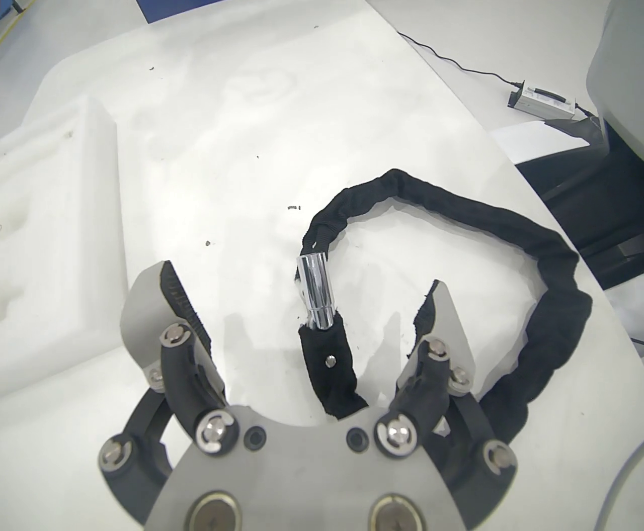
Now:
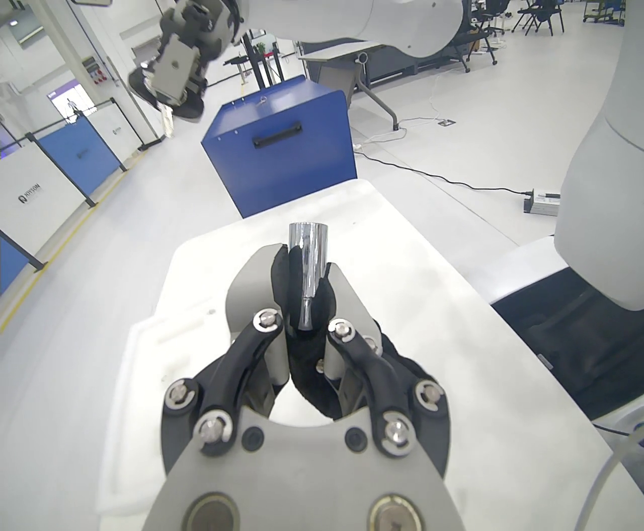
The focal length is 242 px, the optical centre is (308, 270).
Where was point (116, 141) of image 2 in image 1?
out of view
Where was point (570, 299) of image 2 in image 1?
[543, 191]
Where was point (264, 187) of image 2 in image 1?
out of view
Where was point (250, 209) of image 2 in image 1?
[160, 12]
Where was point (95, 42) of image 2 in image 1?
out of view
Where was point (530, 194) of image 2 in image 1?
[519, 86]
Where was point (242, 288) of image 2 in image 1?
moved
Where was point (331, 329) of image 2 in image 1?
moved
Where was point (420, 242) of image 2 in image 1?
[409, 56]
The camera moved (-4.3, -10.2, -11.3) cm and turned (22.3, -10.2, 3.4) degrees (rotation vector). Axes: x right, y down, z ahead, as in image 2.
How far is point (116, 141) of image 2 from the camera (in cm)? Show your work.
Same point in image 1: out of view, so can't triangulate
Depth by eye ~ 445.3 cm
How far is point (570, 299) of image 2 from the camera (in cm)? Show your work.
Same point in image 1: (543, 191)
Lens distortion: too large to triangulate
Depth by eye ~ 58.4 cm
